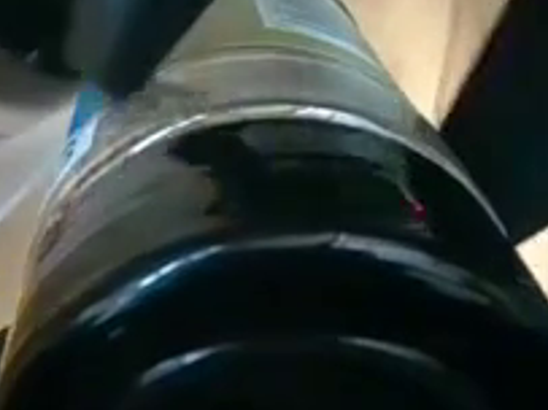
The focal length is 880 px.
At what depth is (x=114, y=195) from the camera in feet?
0.236

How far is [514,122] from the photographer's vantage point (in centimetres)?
12.3

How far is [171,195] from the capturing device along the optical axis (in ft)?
0.221

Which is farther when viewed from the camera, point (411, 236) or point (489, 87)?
point (489, 87)

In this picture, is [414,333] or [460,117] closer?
[414,333]

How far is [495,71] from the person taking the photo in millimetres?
129

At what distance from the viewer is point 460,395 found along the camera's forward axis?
0.059 m

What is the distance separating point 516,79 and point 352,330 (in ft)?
0.259

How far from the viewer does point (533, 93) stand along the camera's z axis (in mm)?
124

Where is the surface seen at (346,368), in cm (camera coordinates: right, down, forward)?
(0.4, 1.0, 5.8)

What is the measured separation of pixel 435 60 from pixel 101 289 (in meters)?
0.356

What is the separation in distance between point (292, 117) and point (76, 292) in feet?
0.083

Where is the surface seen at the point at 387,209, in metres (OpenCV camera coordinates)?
(0.007, 0.000, 0.062)

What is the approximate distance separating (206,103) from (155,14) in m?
0.011

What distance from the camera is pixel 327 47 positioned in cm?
9.5

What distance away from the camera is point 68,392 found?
0.196 feet

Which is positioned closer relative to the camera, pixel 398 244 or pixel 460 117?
pixel 398 244

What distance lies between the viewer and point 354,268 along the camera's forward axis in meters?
0.057

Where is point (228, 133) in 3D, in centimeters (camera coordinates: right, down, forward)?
(-0.4, -0.6, 7.5)
